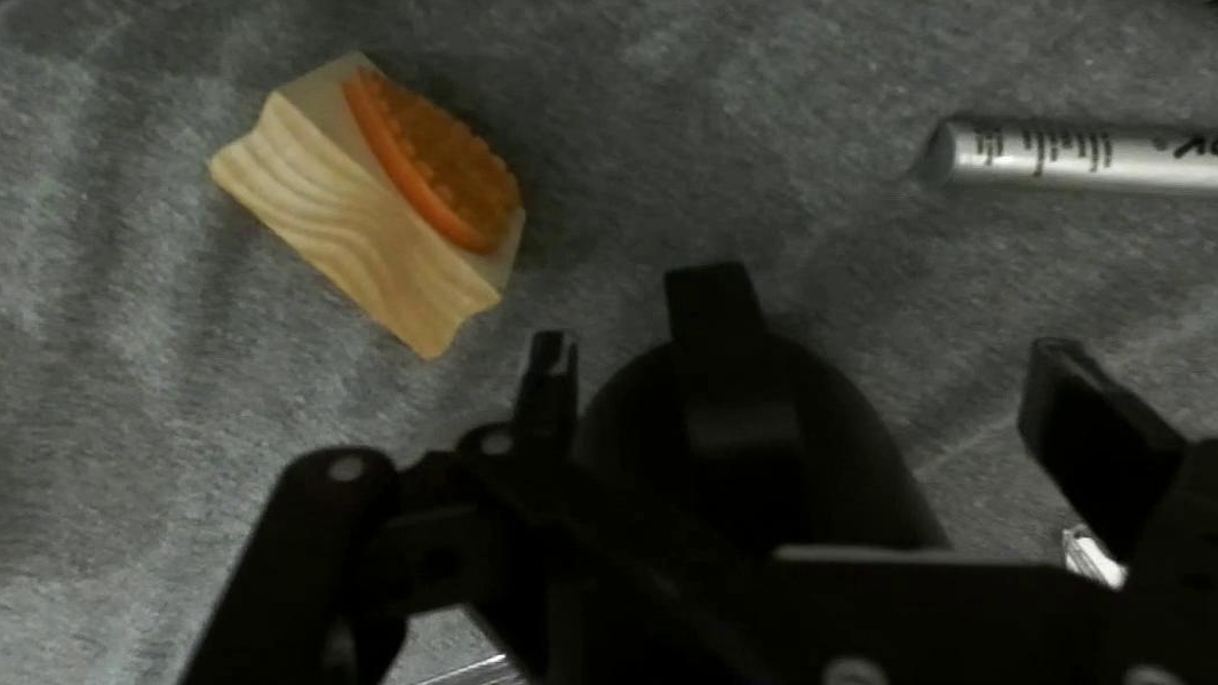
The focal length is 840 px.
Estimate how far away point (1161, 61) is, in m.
0.19
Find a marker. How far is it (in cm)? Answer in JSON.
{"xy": [1148, 160], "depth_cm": 18.5}
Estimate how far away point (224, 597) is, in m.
0.09
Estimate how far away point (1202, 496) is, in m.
0.10
